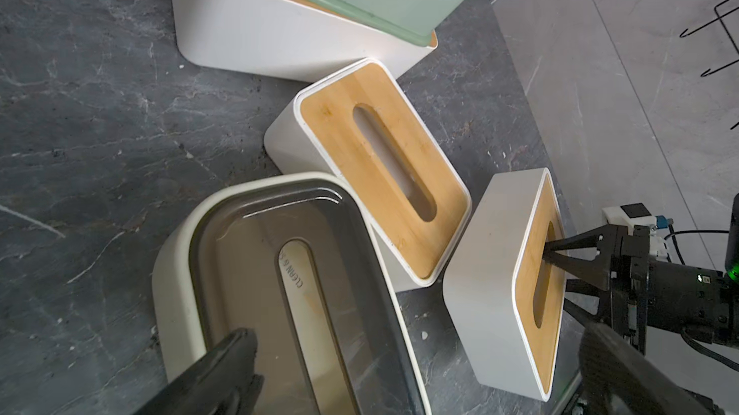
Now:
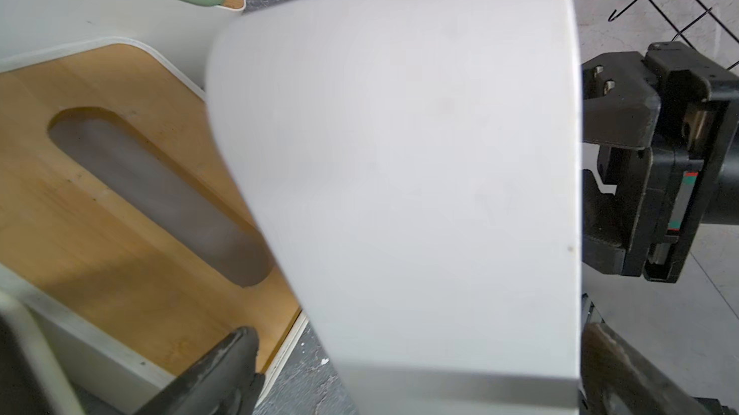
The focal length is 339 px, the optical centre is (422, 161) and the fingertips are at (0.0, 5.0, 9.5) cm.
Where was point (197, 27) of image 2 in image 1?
[413, 57]
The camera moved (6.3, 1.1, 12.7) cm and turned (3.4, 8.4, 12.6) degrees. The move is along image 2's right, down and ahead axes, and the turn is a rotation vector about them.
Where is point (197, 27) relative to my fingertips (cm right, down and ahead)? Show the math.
Match in image 1: (413, 57)
Lens distortion: small
Corrected for the turn = (413, 57) rotated by (-3.4, -8.4, -12.6) degrees = (343, 87)
Parallax in x = 343 - 197 = 146 px
Pixels from centre = 343 - 422 = -79 px
Depth = (focal length * move right - pixels from centre * move ahead) / parallax = (339 * 6.3 - (-79) * 12.7) / 146 = (2135.7 - (-1003.3)) / 146 = 3139 / 146 = 21.5 cm
Right of the camera: about -14.3 cm
Down from the camera: about -8.0 cm
From the fingertips = (right, down, depth) - fingertips = (-14.3, -8.0, 21.5) - (0.0, 5.0, 9.5) = (-14.3, -13.0, 12.0) cm
If I closed now, would that point be between the fingertips? no
